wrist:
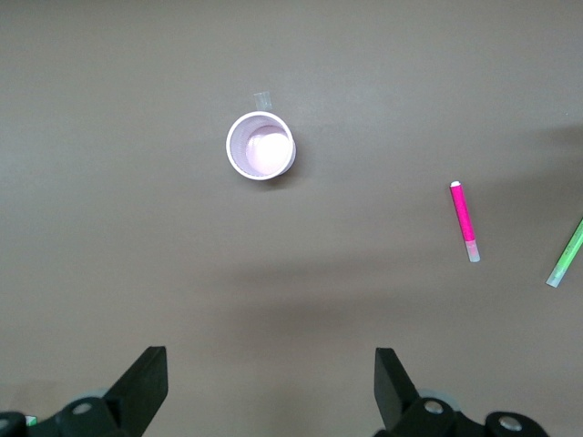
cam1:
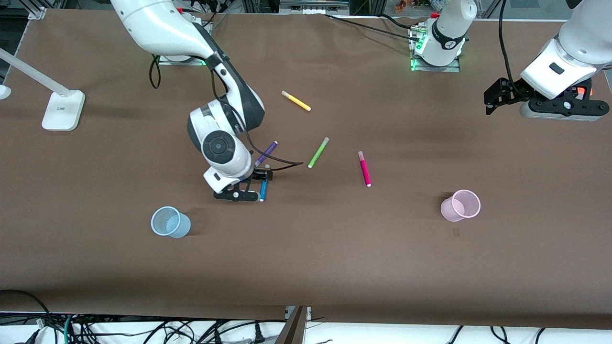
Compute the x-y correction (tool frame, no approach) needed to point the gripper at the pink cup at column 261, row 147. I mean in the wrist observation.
Left by 1.6 inches, then up by 5.7 inches.

